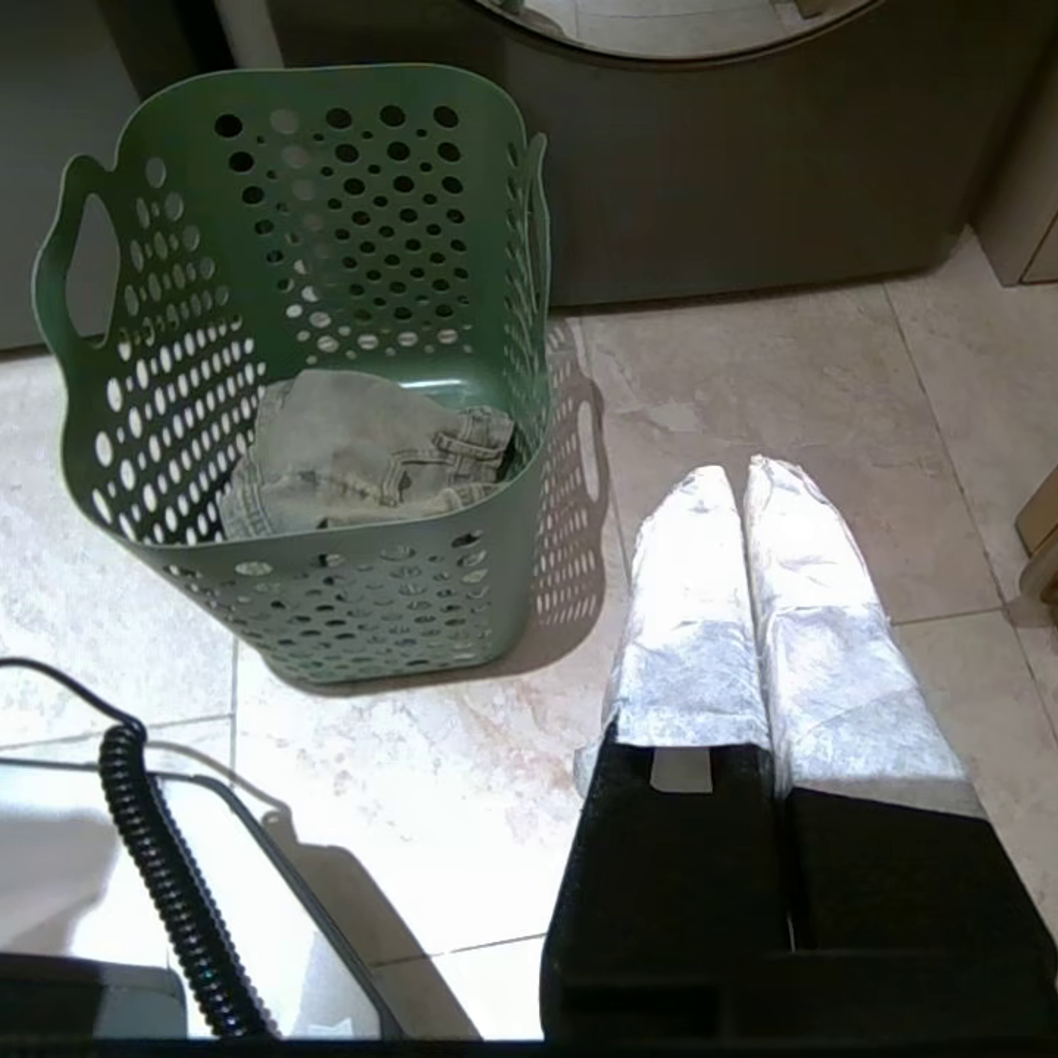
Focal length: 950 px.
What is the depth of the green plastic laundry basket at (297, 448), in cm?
69.8
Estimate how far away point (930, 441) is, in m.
0.931
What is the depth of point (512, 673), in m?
0.778
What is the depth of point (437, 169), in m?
0.764
